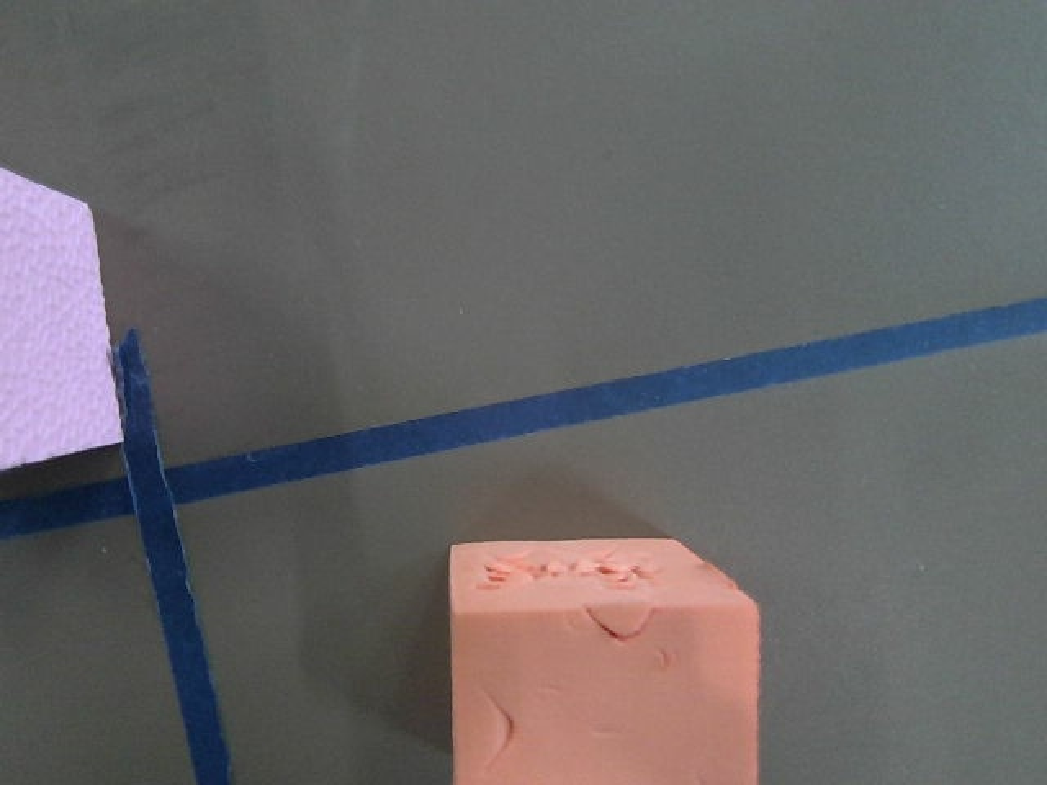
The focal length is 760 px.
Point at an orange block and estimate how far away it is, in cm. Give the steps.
Pixel: (606, 654)
Endpoints: (452, 662), (758, 662)
Size in the image = 758 - 452 = 306 px
Real size ≈ 6.1 cm
Depth = focal length × real size / size in the image = 760 × 6.1 / 306 = 15.2 cm
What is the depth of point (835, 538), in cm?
21.6
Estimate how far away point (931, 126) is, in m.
0.215
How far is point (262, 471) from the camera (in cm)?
19.8
